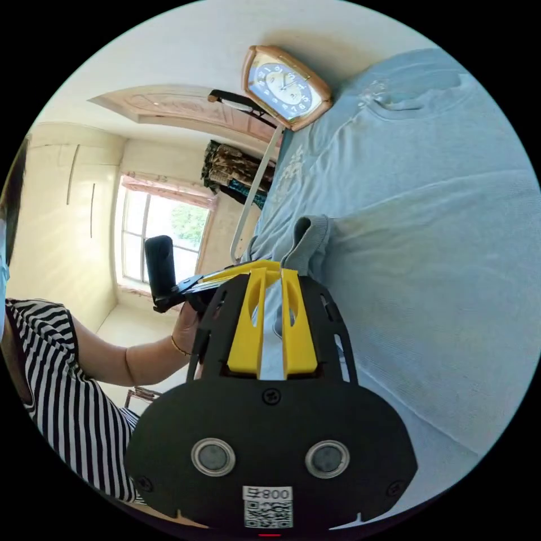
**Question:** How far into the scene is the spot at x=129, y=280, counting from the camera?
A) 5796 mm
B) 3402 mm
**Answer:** B) 3402 mm

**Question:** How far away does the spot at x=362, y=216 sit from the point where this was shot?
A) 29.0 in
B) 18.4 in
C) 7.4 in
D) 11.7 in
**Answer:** C) 7.4 in

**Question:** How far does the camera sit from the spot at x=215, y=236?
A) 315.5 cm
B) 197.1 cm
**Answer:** A) 315.5 cm

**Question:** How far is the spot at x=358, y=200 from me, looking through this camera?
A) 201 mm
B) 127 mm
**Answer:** A) 201 mm

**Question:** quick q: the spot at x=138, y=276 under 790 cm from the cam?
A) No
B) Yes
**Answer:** B) Yes

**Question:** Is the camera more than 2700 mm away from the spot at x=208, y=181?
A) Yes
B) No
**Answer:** B) No

